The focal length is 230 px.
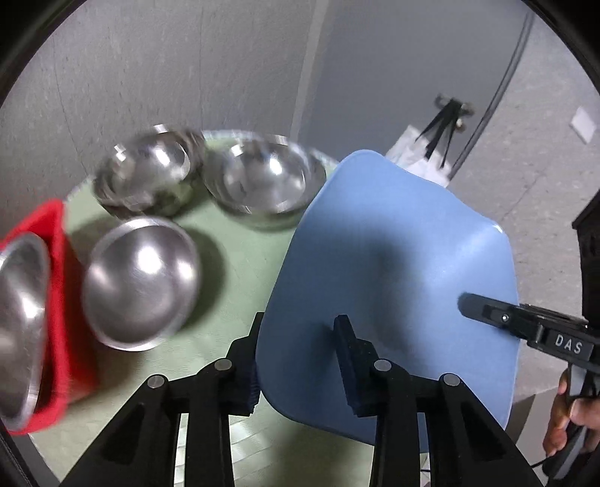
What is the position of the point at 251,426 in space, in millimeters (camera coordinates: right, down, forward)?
(-39, 139, 156)

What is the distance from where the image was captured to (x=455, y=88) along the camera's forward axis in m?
0.50

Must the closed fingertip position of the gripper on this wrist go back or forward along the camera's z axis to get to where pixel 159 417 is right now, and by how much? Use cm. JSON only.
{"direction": "back", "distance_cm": 8.3}

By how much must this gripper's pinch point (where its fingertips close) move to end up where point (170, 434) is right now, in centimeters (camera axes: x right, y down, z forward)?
(-3.7, 1.6, -8.4)

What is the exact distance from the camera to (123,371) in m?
0.15

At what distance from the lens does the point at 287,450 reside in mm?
149

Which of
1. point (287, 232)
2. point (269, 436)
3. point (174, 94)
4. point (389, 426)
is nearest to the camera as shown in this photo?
point (389, 426)

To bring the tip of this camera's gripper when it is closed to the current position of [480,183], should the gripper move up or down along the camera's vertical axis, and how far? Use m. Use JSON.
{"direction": "up", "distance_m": 0.295}

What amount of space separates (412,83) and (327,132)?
588 millimetres

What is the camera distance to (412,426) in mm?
45

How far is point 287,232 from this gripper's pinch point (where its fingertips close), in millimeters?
142

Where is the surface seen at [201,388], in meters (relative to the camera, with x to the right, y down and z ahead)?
(-0.030, 0.040, 0.060)

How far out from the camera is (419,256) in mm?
184

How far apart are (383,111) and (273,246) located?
3.040ft

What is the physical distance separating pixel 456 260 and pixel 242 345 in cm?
20.0

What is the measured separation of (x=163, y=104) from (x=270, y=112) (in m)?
0.54

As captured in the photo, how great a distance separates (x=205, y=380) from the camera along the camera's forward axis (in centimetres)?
6.4

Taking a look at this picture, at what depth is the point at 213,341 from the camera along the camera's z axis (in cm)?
19.2

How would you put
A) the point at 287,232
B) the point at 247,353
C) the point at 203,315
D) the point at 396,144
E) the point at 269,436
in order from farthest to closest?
the point at 396,144, the point at 287,232, the point at 203,315, the point at 269,436, the point at 247,353

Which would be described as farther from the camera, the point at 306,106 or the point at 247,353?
the point at 306,106

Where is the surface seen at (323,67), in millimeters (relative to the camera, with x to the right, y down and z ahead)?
(125, -987, 889)

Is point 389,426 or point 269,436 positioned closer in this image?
point 389,426

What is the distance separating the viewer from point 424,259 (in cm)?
18.5

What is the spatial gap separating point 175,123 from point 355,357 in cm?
102.1

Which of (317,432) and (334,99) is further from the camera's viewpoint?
(334,99)

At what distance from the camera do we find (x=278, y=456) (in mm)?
145

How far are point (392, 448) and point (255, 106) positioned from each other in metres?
1.18
